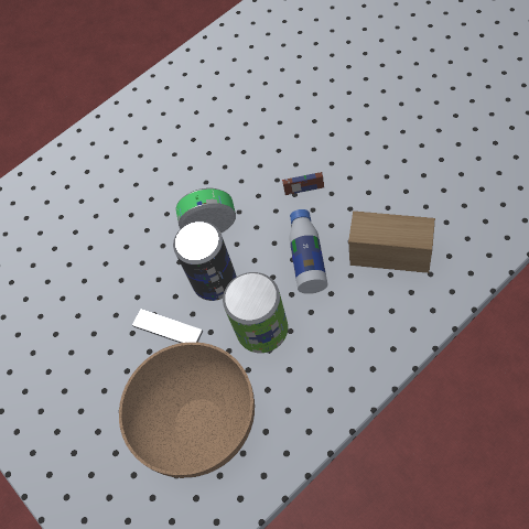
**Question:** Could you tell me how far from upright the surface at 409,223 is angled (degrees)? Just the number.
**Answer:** 90

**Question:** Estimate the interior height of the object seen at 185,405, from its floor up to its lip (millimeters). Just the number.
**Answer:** 77

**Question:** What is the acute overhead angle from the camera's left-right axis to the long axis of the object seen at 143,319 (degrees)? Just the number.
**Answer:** 22

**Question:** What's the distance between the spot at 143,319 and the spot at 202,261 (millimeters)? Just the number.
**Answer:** 157

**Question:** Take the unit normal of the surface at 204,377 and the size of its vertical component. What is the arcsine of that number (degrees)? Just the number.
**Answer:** 49

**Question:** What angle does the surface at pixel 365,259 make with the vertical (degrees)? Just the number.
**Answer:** 0

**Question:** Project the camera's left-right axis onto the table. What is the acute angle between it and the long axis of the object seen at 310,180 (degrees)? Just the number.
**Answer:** 9

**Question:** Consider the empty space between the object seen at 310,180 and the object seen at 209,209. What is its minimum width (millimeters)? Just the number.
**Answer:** 81

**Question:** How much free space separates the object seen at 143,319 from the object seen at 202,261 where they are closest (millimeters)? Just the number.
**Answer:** 45

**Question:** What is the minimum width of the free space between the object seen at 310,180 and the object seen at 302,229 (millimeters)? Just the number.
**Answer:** 53

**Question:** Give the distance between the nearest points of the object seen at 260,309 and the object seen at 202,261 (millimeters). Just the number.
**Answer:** 37

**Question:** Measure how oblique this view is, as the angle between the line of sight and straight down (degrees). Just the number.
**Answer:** 29

